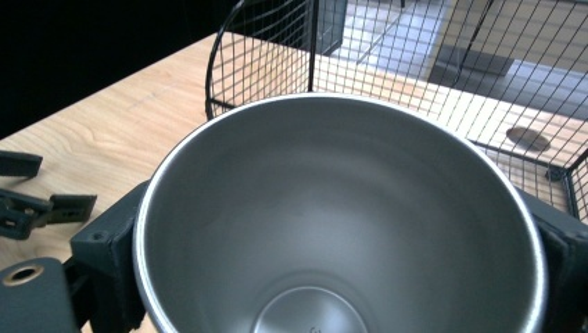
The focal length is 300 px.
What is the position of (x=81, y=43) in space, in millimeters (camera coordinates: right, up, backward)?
(-702, 405, -989)

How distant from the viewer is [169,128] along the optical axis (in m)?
0.372

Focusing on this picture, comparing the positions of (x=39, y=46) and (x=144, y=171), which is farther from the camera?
(x=39, y=46)

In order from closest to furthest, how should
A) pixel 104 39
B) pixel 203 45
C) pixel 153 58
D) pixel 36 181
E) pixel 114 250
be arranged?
pixel 114 250
pixel 36 181
pixel 203 45
pixel 104 39
pixel 153 58

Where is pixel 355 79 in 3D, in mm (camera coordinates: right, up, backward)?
(99, 137, -477)

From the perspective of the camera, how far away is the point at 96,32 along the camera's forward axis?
1.017 meters

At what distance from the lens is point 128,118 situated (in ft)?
1.261

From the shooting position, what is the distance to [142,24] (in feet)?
3.764

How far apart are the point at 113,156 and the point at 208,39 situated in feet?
1.106

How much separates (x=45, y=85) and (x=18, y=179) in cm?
85.3

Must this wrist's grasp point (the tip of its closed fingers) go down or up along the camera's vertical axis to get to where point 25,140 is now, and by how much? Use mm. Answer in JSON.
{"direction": "up", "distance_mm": 36}

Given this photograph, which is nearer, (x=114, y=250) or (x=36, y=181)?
(x=114, y=250)

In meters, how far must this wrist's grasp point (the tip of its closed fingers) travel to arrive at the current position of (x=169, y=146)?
0.281

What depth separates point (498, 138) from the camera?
0.381 m

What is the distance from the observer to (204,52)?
535 mm

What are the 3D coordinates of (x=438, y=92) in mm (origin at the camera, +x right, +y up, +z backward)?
(222, 113, -457)

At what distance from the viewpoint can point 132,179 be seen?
30.9cm

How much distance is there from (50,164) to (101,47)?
3.073ft

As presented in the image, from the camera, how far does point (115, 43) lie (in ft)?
3.575

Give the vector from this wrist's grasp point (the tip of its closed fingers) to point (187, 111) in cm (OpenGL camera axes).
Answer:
(-14.9, 7.9, -28.7)

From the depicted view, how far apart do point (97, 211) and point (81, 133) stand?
134mm

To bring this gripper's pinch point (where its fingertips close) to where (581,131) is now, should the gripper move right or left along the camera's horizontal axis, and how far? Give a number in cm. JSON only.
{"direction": "right", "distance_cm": 36.9}

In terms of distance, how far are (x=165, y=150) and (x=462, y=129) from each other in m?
0.371

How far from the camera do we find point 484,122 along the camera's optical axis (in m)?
0.404

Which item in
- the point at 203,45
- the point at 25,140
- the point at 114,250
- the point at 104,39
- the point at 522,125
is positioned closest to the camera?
the point at 114,250

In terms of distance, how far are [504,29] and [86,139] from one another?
5.008ft

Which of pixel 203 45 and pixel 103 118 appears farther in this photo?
pixel 203 45
